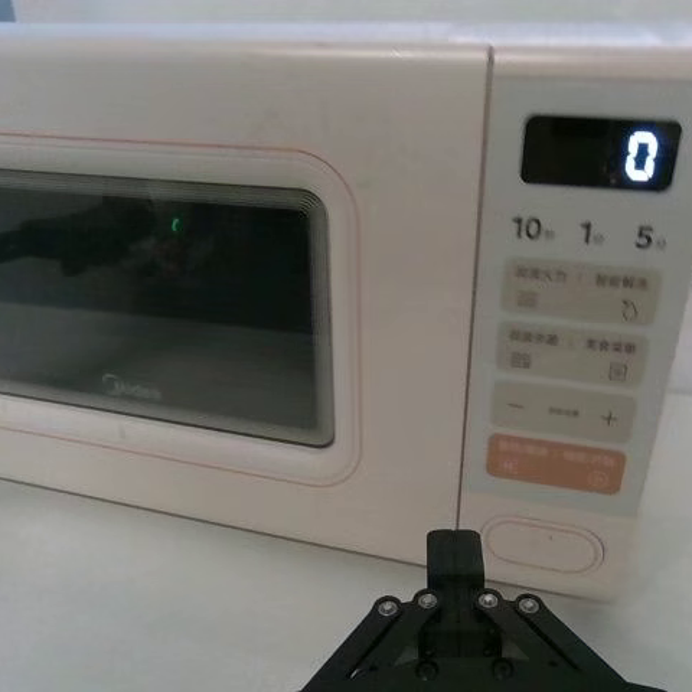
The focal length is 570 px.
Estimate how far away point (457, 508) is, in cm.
27.1
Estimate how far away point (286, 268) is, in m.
0.25
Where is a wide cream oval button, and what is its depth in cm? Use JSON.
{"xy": [544, 548], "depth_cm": 26.8}
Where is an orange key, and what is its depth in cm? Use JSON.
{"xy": [562, 464], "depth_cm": 24.9}
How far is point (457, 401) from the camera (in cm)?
24.9
